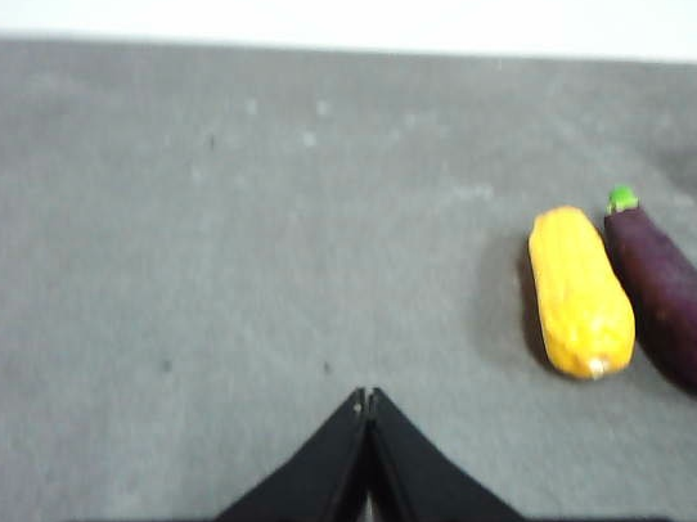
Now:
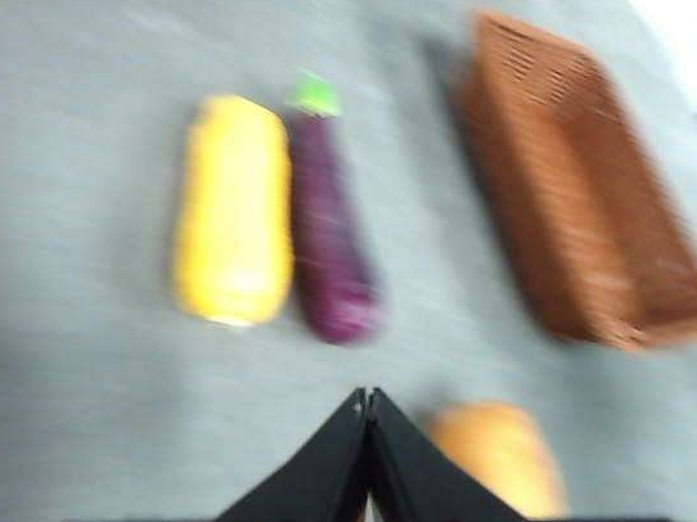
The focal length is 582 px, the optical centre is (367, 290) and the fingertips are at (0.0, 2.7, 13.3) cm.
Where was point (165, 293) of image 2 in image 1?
[531, 363]
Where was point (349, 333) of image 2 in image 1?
out of view
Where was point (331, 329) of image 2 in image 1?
out of view
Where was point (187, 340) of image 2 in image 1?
[562, 399]
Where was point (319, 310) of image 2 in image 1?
[689, 357]
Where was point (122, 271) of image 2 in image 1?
[491, 348]
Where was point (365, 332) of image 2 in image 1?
out of view
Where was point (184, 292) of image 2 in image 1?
[550, 350]
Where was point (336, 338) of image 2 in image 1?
out of view
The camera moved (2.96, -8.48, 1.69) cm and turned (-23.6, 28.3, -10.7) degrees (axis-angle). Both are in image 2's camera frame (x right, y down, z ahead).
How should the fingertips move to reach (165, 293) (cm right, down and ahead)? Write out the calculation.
Same point in image 1: (531, 363)
Lens distortion: small
Without the rotation = (531, 363) rotated by (23.6, -28.3, 10.7) degrees = (242, 117)
Disparity in y = 117 - 293 = -176 px
Pixels from centre = 117 - 290 = -173 px
Depth = (focal length * move down - pixels from centre * move ahead) / disparity = (582 * (-8.48) - (-173) * 1.69) / (-176) = (-4935.36 - (-292.37)) / (-176) = -4642.99 / (-176) = 26.4 cm
Right of the camera = (x - centre x) * depth / focal length = (165 - 367) * 26.4 / 582 = -9.2 cm
Down from the camera = (y - centre y) * depth / focal length = (293 - 290) * 26.4 / 582 = 0.1 cm
Offset = (right, down, depth) - fingertips = (-9.2, 0.1, 26.4) - (0.0, 2.7, 13.3) = (-9.2, -2.6, 13.1) cm
Would the fingertips close on that exact spot? no
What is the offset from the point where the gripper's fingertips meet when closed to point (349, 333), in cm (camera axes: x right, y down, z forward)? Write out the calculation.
Same point in image 1: out of view, so can't triangulate
Depth by eye ≈ 27.6 cm
Right of the camera = (x - centre x) * depth / focal length = (349 - 367) * 27.6 / 582 = -0.9 cm
Down from the camera = (y - centre y) * depth / focal length = (333 - 290) * 27.6 / 582 = 2.0 cm
Offset = (right, down, depth) - fingertips = (-0.9, 2.0, 27.6) - (0.0, 2.7, 13.3) = (-0.9, -0.7, 14.3) cm
Would the fingertips close on that exact spot? no
